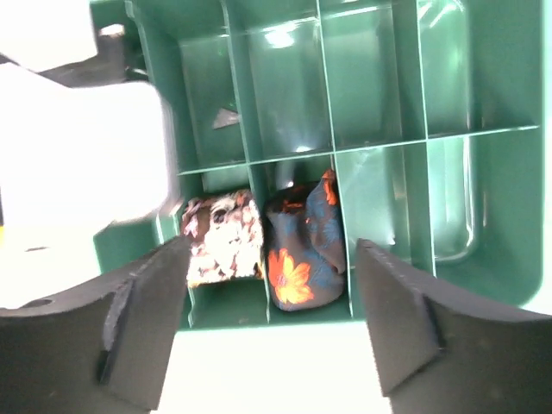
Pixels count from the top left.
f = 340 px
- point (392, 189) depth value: 29.0 cm
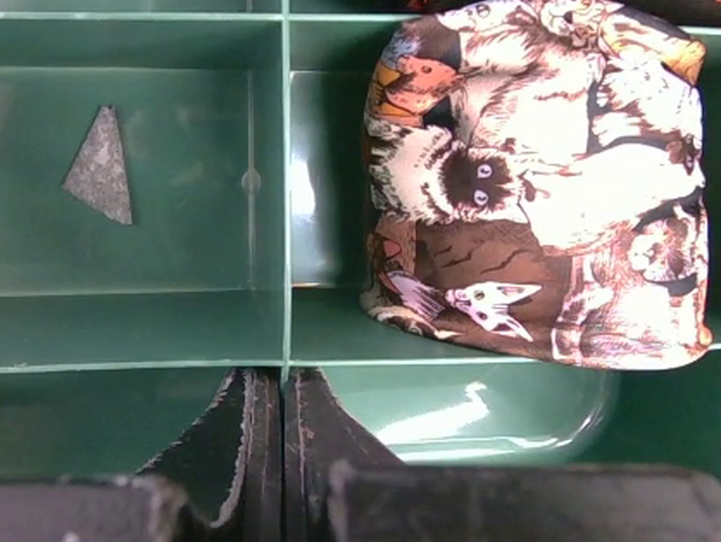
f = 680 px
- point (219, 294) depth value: 17.2 cm
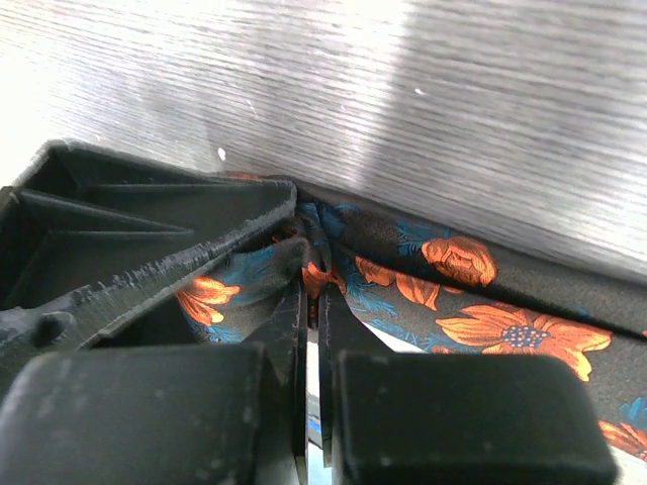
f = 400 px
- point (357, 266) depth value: 13.8 cm
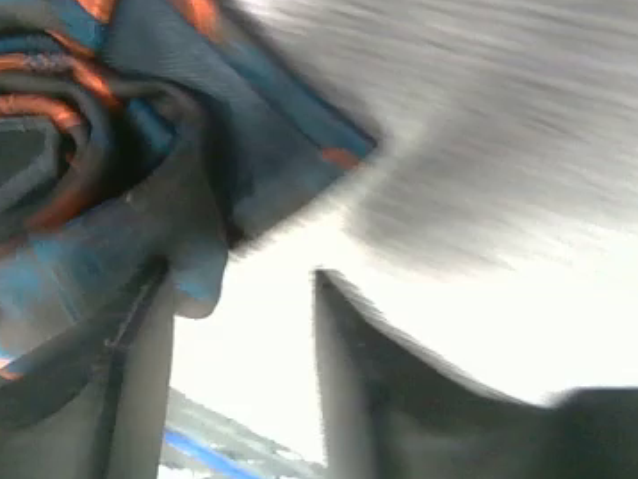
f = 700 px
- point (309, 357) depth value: 20.5 cm
